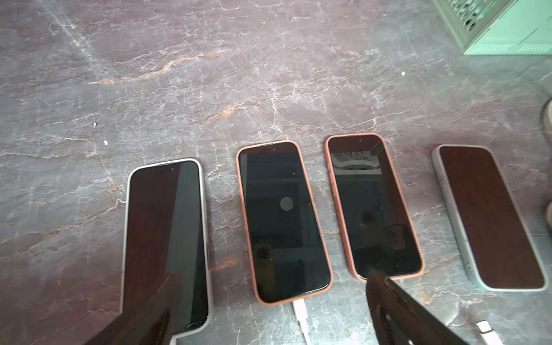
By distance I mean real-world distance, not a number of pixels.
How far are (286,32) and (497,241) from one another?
0.376m

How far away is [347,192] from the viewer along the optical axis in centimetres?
21.6

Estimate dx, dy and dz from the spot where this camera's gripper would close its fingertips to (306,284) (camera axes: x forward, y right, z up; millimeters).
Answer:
(85, 30, -49)

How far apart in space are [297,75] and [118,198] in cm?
26.8

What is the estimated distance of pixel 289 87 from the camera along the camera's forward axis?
10.88 inches

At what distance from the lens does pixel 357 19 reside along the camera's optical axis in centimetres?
34.3

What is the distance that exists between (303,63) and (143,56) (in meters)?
0.235

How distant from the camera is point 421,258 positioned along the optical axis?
19.4 centimetres

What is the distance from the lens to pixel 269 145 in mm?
227

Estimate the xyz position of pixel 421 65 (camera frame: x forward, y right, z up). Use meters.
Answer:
(0.311, 0.238, 0.160)

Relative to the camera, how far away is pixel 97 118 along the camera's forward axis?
0.782ft

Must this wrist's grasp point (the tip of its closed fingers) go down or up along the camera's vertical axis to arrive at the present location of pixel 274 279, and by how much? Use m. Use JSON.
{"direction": "down", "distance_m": 0.044}

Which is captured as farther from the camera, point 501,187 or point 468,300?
point 501,187

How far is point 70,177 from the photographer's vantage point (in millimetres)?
209

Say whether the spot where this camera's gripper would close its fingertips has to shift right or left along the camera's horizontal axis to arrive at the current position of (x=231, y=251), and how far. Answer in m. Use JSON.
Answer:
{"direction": "left", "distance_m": 0.042}

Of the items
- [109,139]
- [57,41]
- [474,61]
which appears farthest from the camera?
[474,61]

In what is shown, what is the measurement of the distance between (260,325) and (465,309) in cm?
19.8

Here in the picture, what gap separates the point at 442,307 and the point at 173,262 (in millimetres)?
260

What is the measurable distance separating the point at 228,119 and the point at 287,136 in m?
0.079

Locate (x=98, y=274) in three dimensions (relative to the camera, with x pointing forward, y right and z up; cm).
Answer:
(17.8, -16.2, -9.0)

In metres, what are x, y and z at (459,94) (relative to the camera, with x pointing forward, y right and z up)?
(0.293, 0.282, 0.109)

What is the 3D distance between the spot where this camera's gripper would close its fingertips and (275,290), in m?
0.097

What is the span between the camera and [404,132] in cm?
26.0

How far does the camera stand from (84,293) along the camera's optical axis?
0.172 m

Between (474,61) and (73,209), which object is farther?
(474,61)

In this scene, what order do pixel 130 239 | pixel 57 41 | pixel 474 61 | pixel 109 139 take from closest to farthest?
pixel 130 239
pixel 109 139
pixel 57 41
pixel 474 61

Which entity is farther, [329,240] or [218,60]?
[218,60]
